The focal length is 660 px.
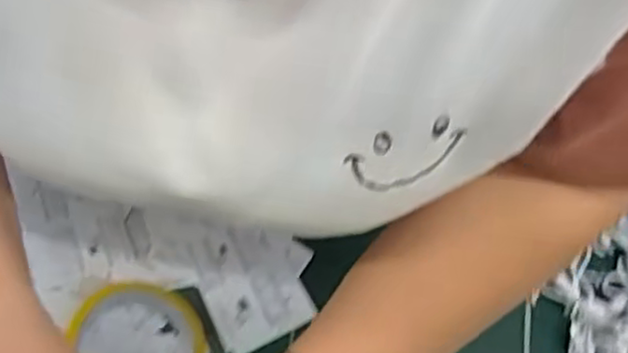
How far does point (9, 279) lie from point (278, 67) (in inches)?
6.16

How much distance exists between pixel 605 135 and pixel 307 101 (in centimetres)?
11.5

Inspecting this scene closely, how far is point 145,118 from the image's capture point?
9.87 inches

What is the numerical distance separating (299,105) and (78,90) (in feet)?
0.272

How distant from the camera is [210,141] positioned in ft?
0.839

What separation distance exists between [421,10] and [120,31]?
0.336 ft

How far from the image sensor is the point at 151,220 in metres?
0.507

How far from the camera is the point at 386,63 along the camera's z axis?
0.741 feet

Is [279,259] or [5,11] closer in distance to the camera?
[5,11]

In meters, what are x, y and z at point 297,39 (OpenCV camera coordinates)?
(-0.007, -0.046, 0.229)

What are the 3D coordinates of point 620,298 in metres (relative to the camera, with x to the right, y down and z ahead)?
(0.231, 0.095, 0.557)

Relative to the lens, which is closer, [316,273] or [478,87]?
[478,87]

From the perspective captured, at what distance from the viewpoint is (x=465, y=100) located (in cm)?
23.6

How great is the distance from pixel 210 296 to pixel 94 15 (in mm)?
314

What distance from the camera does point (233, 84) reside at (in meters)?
0.242

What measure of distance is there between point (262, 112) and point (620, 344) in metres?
0.415

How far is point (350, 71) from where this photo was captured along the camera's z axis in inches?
9.08

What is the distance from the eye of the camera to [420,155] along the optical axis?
0.253 meters

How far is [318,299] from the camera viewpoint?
0.514m

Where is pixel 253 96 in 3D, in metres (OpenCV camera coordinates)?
(-0.023, -0.029, 0.243)
